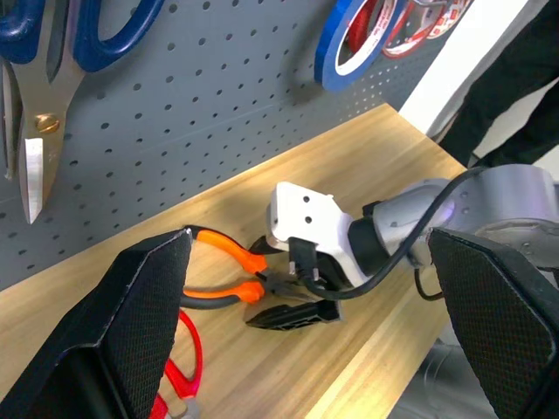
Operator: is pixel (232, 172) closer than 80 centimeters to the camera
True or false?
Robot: True.
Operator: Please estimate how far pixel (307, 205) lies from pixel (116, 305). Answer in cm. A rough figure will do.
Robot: As the crow flies, pixel (307, 205) to pixel (116, 305) is 22 centimeters.
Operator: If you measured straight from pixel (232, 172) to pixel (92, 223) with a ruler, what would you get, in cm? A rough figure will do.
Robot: The Euclidean distance from pixel (232, 172) to pixel (92, 223) measures 17 centimeters.
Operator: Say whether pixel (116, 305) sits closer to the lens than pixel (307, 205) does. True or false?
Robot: True.
